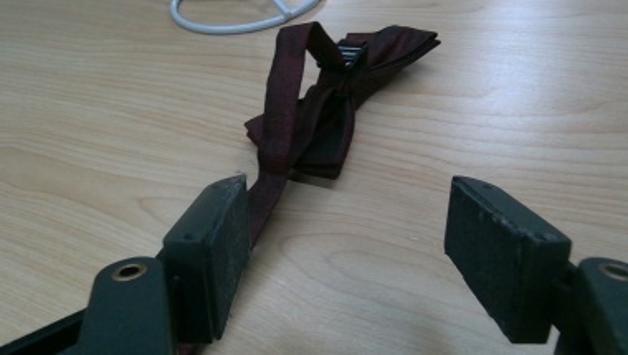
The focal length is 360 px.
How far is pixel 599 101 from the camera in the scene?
0.184 metres

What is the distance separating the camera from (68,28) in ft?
1.018

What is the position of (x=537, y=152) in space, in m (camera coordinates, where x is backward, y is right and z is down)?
(-0.166, 0.105, -0.012)

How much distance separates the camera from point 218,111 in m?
0.211

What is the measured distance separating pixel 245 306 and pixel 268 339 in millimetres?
16

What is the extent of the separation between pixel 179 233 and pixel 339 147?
10.1cm

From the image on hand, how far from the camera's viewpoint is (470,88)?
20.1 cm

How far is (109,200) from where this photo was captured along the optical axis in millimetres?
176

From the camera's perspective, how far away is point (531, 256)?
66mm

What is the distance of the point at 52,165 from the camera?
19.7cm

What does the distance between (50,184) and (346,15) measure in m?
0.221

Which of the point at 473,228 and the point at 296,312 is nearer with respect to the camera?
the point at 473,228

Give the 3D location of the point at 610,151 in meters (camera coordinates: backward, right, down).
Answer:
(-0.162, 0.137, -0.012)

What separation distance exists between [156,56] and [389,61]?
16.8 cm

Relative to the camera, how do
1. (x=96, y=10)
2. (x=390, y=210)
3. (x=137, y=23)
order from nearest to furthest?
(x=390, y=210)
(x=137, y=23)
(x=96, y=10)

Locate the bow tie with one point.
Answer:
(326, 109)

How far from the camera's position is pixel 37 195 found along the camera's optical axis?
0.601 feet

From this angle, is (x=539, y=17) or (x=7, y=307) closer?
(x=7, y=307)
